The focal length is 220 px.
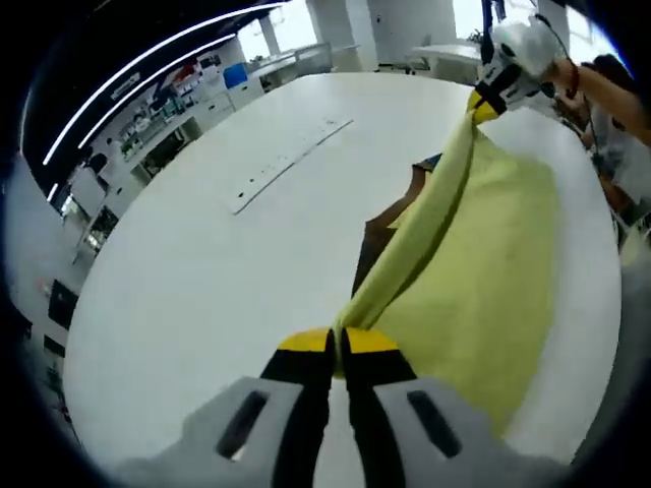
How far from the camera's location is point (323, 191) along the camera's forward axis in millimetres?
277

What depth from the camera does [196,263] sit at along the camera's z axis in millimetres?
258

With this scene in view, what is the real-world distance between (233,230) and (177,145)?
3023 millimetres

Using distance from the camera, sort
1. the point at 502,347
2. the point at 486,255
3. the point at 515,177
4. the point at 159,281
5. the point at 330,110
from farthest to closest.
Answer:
the point at 330,110
the point at 159,281
the point at 515,177
the point at 486,255
the point at 502,347

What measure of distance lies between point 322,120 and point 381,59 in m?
4.954

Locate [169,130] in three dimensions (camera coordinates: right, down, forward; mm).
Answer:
(-1662, -1105, 1463)

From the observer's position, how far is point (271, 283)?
21.4 centimetres

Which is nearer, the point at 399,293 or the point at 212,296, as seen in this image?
the point at 399,293

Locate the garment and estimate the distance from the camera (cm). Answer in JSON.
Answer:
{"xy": [479, 264], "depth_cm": 15.5}

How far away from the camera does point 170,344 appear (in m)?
0.192

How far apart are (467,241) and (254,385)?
0.193 m

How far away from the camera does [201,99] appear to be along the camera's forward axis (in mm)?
1661

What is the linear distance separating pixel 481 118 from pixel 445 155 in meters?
0.118

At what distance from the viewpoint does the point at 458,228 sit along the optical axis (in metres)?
0.181

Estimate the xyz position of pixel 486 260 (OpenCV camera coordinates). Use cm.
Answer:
(13.4, 1.8, 15.5)

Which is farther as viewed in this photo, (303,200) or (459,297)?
(303,200)

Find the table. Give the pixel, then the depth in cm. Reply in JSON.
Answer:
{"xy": [184, 254], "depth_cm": 27.6}

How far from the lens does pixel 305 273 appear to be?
0.212 metres

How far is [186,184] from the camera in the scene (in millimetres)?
420
